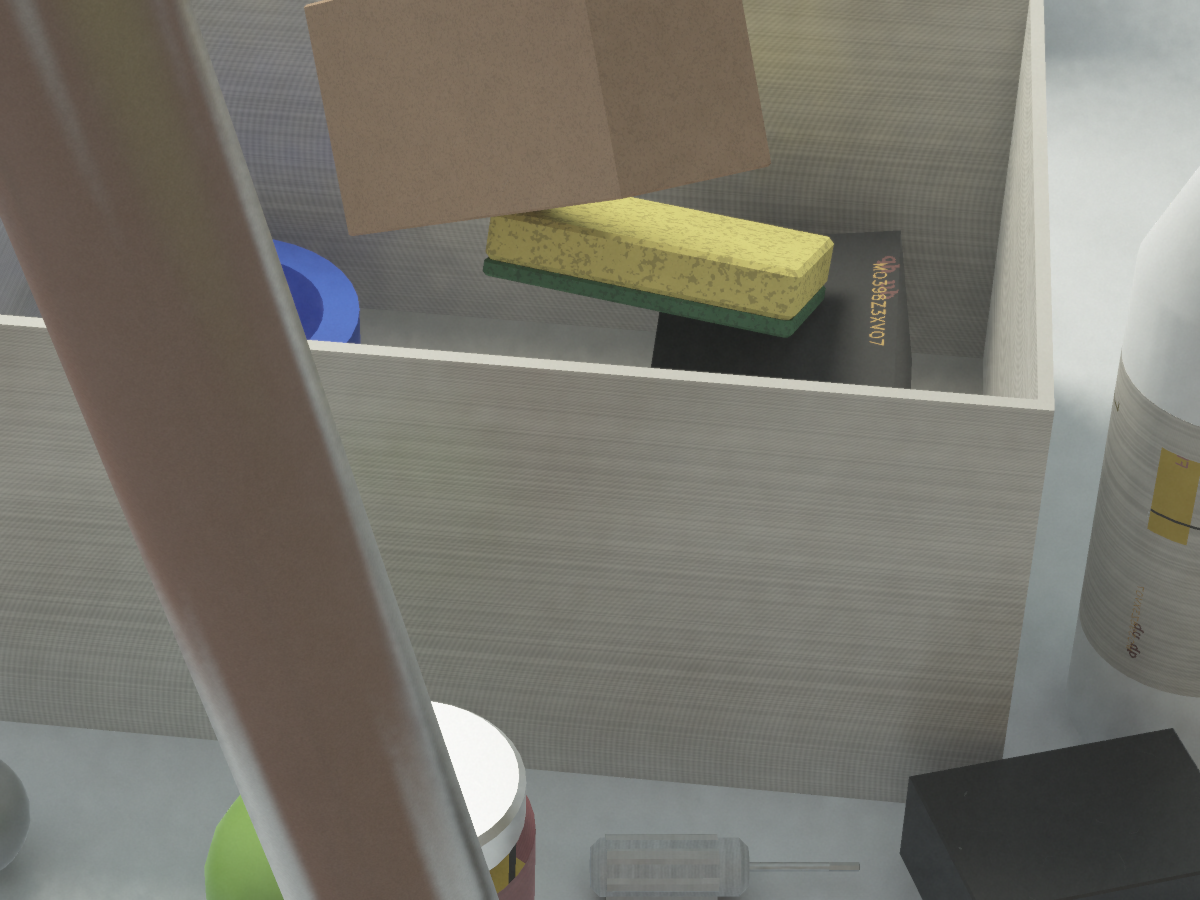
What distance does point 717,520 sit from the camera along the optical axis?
0.938 m

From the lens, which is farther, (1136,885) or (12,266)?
(12,266)

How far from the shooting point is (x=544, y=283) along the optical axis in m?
1.058

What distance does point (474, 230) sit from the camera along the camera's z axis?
1.189 meters

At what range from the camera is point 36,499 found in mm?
963

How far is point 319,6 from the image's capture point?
3.413ft

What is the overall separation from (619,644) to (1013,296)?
0.199 meters

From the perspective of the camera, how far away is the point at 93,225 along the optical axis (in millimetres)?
540

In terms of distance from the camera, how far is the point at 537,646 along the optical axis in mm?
979

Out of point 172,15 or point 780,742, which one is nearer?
point 172,15

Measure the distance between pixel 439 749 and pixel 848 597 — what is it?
31.3 cm

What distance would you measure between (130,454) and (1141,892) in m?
0.458

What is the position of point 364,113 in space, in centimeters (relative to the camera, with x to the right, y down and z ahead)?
(-8.2, -11.7, 103.4)

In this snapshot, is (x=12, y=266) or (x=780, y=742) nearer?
(x=780, y=742)

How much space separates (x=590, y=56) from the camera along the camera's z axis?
0.935 metres

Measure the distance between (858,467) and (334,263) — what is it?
35.2 cm

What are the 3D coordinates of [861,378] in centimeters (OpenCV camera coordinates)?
(9.4, -2.6, 106.7)
